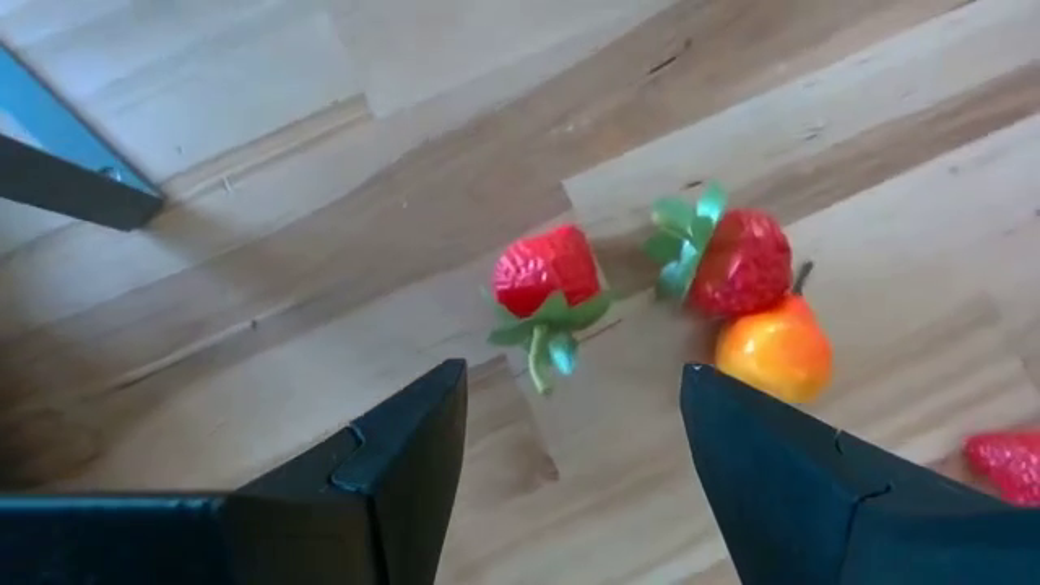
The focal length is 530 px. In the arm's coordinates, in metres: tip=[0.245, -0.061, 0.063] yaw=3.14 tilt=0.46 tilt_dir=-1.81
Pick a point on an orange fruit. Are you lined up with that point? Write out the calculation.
Orange fruit: pixel (774, 353)
Spot straight below the gripper: (545, 378)
Offset right in the image: about 0.062 m
Offset up in the image: about 0.007 m
Image right, in the arm's axes = (cos(yaw), sin(yaw)) = (cos(3.14), sin(3.14)) = (-1.000, 0.002)
Image up, in the arm's axes = (-sin(yaw), cos(yaw)) = (-0.002, -1.000)
Move = offset right * image right + offset up * image up = 0.062 * (-1.000, 0.002) + 0.007 * (-0.002, -1.000) = (-0.062, -0.007) m
Goal = tip + move = (0.245, -0.061) + (-0.062, -0.007) = (0.183, -0.068) m
Length of the move = sqrt((-0.062)^2 + (-0.007)^2) = 0.062 m
Lined up (within 0.02 m)? 0.062 >= 0.02, so no
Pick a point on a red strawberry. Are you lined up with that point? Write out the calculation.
Red strawberry: pixel (546, 272)
Spot straight below the gripper: (545, 378)
Offset right in the image: about 0.000 m
Offset up in the image: about 0.029 m
Image right, in the arm's axes = (cos(yaw), sin(yaw)) = (cos(3.14), sin(3.14)) = (-1.000, 0.002)
Image up, in the arm's axes = (-sin(yaw), cos(yaw)) = (-0.002, -1.000)
Move = offset right * image right + offset up * image up = 0.000 * (-1.000, 0.002) + 0.029 * (-0.002, -1.000) = (0.000, -0.029) m
Goal = tip + move = (0.245, -0.061) + (0.000, -0.029) = (0.245, -0.090) m
Length of the move = sqrt(0.000^2 + (-0.029)^2) = 0.029 m
Lined up (within 0.02 m)? 0.029 >= 0.02, so no
